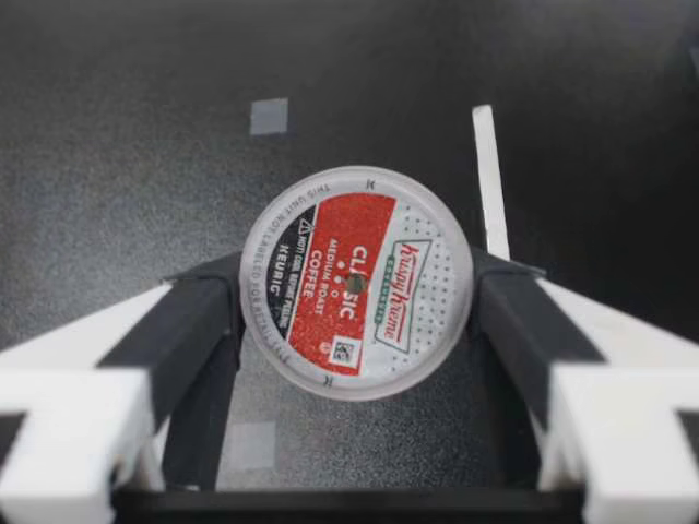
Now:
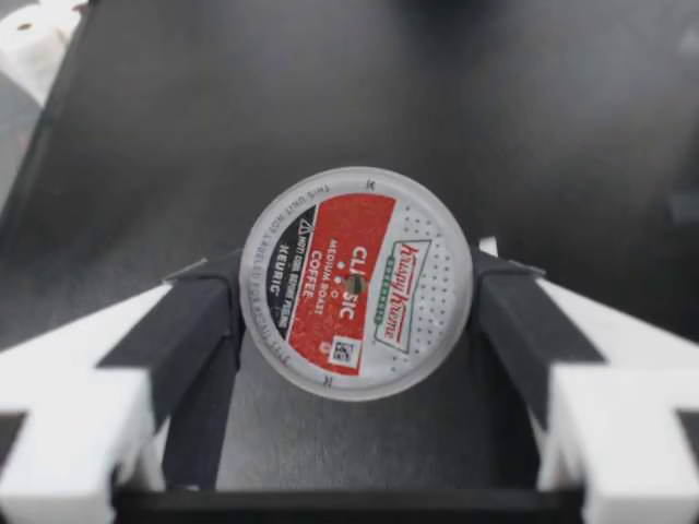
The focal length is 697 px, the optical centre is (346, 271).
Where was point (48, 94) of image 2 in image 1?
out of view
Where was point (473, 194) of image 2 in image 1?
[464, 46]
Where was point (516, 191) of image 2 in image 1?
[513, 41]
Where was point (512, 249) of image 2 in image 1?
[509, 111]
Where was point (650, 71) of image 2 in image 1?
out of view
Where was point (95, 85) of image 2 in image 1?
out of view
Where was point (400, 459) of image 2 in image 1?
hidden
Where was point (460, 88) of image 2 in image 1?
out of view
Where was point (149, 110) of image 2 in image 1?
out of view
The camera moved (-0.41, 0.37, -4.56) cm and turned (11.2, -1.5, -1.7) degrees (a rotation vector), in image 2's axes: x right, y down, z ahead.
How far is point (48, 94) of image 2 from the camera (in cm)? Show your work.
Same point in image 1: out of view, so can't triangulate
Estimated depth ≈ 54.0 cm
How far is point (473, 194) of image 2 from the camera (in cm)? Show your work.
Same point in image 1: (464, 46)
Lens distortion: small
With the camera's turn undone = (464, 46) rotated by (-11.2, 1.5, 1.7) degrees = (482, 192)
Disparity in x = 482 - 473 = 9 px, too small to triangulate
Estimated depth ≈ 39.9 cm
